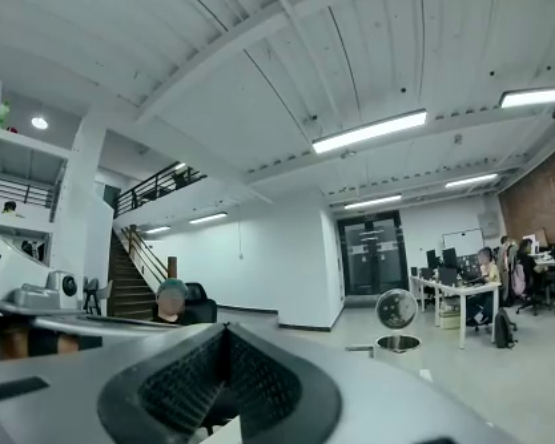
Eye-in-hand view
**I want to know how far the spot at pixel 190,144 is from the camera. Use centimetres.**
about 231.9 centimetres

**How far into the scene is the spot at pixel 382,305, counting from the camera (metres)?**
about 0.607 metres

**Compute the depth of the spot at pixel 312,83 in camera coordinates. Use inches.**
about 69.7 inches

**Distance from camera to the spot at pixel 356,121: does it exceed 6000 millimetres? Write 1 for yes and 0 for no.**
0

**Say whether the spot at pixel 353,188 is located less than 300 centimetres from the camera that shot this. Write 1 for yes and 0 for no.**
0

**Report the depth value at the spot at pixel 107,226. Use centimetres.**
about 269.3 centimetres

